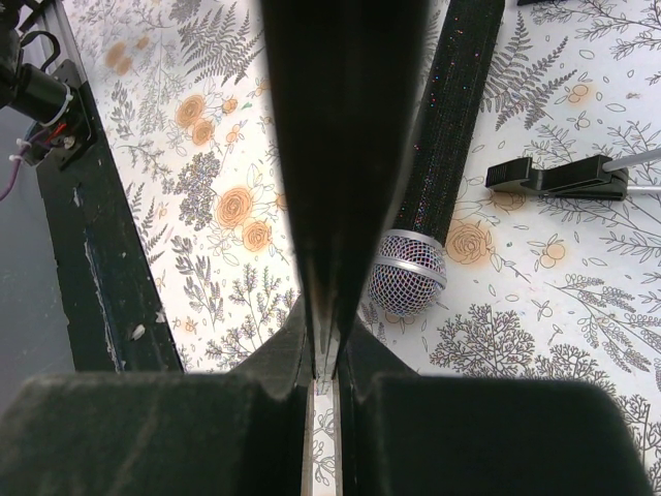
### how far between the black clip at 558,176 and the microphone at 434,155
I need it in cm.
Around 7.0 cm.

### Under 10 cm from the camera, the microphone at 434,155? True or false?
False.

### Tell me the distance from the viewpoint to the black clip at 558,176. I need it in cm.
Around 22.6 cm.

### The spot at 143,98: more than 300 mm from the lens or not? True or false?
True.

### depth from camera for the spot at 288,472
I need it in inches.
Around 2.4 in.

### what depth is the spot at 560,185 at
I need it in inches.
Around 8.8 in.

